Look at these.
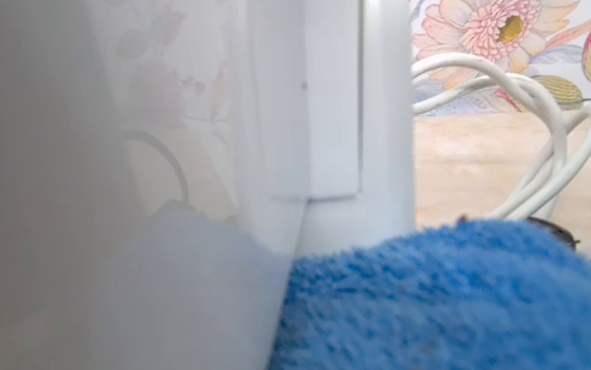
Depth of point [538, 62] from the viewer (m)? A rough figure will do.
roughly 0.53 metres
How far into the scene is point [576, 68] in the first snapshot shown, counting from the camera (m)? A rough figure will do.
roughly 0.53 metres
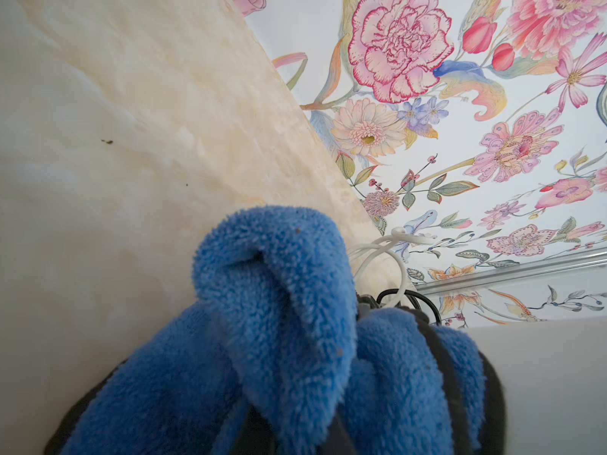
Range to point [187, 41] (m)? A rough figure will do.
roughly 0.20 metres
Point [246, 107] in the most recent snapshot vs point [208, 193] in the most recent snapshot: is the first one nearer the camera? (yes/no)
no
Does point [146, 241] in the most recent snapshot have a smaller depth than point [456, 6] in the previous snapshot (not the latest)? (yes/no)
yes
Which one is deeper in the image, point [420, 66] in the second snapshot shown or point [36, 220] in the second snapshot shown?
point [420, 66] in the second snapshot shown
